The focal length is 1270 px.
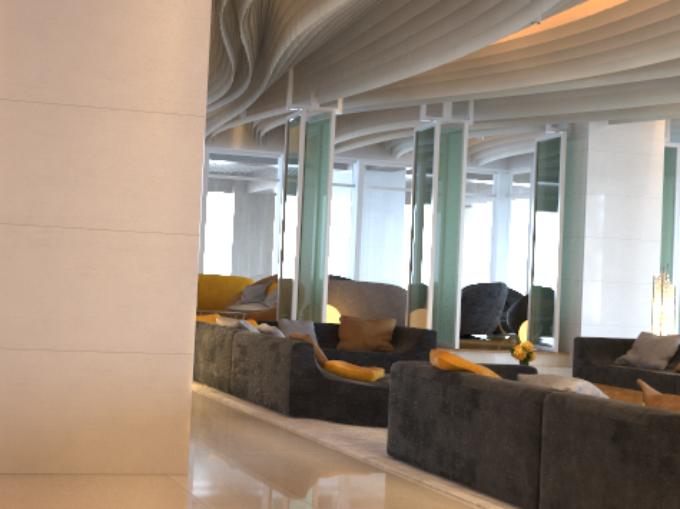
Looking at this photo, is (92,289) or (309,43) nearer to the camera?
(92,289)

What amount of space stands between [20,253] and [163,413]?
1.11 meters

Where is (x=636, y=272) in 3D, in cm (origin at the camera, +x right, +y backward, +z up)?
(426, -1864, -25)

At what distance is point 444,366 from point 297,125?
11.0 meters

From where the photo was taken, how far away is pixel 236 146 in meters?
24.0

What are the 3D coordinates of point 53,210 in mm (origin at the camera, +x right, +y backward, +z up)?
(-1451, -6353, 221)

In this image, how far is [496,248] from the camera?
86.2ft

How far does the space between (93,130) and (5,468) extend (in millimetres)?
1760

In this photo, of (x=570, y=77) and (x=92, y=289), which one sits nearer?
(x=92, y=289)

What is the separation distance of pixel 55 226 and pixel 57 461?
119 centimetres

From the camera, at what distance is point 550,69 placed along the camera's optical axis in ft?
48.7

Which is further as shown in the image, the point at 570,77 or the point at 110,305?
the point at 570,77

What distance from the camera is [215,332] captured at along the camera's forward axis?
1159cm

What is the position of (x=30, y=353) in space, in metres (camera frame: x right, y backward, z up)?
(-1.56, -6.31, -0.50)

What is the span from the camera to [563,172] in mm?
18578

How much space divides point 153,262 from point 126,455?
3.29 ft

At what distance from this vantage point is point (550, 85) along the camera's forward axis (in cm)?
1565

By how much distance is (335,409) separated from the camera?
9275 mm

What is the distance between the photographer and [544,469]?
583cm

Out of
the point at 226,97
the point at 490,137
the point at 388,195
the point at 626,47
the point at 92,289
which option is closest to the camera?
the point at 92,289

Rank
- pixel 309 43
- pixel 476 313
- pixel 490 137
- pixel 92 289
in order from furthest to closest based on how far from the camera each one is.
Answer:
pixel 490 137
pixel 476 313
pixel 309 43
pixel 92 289

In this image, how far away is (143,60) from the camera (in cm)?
652

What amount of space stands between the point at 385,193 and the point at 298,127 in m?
8.28
